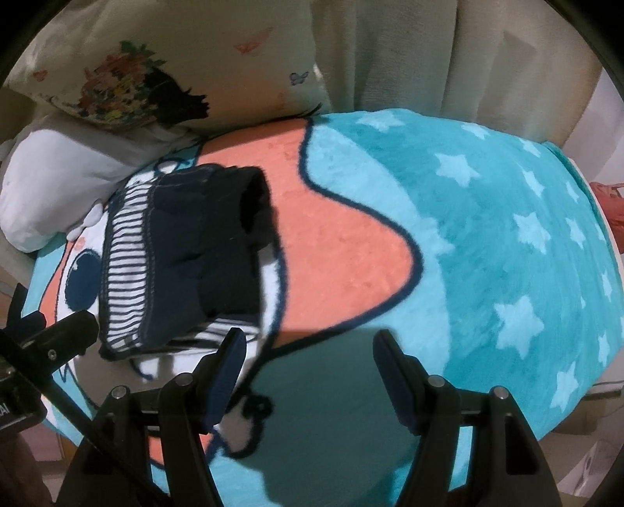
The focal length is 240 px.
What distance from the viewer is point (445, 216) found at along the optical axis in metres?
0.190

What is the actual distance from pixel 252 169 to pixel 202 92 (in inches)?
4.99

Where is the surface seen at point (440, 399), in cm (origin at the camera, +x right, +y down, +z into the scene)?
(4.3, 4.3, 6.0)

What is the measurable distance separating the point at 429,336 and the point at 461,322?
0.030m

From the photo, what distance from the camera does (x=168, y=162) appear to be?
0.252 m

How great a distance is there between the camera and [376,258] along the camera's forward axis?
0.595 ft

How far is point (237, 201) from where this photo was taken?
0.144 m

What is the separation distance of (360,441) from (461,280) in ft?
0.473

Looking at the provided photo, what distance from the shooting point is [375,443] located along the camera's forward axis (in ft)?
0.418

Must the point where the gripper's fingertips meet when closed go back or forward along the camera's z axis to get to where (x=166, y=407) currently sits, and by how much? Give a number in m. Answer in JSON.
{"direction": "back", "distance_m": 0.072}

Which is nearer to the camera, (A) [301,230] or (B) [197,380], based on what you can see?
(B) [197,380]

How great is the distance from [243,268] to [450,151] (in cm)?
26.1

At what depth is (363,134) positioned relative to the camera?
233 millimetres

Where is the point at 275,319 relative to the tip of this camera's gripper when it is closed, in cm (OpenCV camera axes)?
(-2.5, 0.1, 4.0)

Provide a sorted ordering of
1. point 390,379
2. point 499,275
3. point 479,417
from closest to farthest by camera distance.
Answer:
point 479,417
point 390,379
point 499,275

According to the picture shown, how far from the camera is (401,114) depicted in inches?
9.81

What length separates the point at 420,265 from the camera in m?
0.175

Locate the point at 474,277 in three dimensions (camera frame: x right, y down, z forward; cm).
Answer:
(13.8, 0.7, 16.5)

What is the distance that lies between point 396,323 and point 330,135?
20.3 cm

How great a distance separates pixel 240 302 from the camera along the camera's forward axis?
0.144 metres

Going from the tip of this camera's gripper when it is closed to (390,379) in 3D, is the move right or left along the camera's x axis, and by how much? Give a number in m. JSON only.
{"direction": "right", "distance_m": 0.033}

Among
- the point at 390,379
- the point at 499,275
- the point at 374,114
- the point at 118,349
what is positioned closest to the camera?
the point at 390,379

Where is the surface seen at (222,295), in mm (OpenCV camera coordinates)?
(-53, 17, 141)

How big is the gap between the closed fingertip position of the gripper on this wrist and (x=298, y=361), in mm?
38

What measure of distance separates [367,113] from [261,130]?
135 millimetres

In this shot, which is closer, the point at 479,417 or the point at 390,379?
the point at 479,417

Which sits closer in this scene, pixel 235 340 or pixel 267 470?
pixel 235 340
